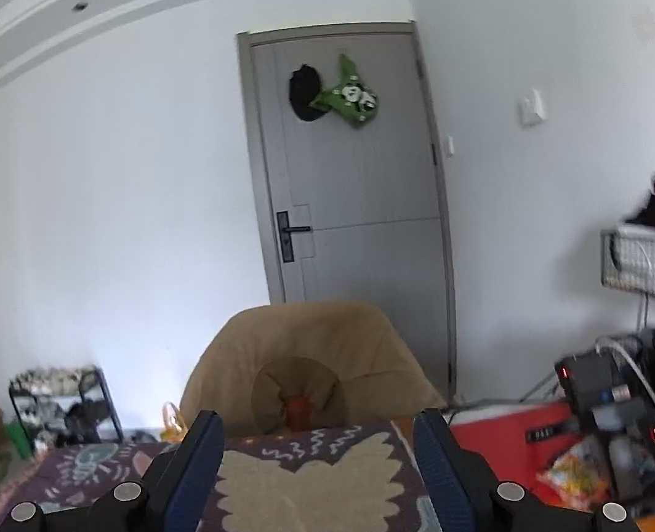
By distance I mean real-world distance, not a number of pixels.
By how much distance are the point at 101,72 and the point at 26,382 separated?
172.2 centimetres

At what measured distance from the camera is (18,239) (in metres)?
1.636

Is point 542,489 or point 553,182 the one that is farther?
point 553,182

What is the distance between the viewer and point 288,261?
173.6 centimetres

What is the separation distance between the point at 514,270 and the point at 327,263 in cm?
85.8

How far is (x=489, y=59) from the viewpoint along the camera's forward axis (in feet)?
3.424

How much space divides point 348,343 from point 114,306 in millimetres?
1503

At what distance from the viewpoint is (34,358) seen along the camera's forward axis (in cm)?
172.5

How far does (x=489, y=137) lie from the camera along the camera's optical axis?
3.867ft

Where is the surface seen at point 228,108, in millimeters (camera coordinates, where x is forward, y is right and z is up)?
(1638, -455, 754)

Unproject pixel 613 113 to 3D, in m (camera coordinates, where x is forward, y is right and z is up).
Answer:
(0.576, 0.586, 0.342)

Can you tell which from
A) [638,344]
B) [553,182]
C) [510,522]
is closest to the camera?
[510,522]

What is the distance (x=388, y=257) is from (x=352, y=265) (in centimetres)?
17.5

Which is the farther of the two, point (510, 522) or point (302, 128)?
point (302, 128)

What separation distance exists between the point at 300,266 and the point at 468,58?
1.156 meters

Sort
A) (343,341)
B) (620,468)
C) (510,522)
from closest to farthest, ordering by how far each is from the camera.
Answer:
(510,522) < (620,468) < (343,341)

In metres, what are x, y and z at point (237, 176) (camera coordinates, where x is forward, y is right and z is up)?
(1.681, -0.408, 0.418)

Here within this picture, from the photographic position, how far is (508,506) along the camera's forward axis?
65 mm

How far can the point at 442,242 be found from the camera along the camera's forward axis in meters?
1.761

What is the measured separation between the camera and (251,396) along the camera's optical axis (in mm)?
759

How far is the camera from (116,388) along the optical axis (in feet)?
5.829

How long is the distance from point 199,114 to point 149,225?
579 millimetres

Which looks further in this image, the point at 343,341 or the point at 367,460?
the point at 343,341
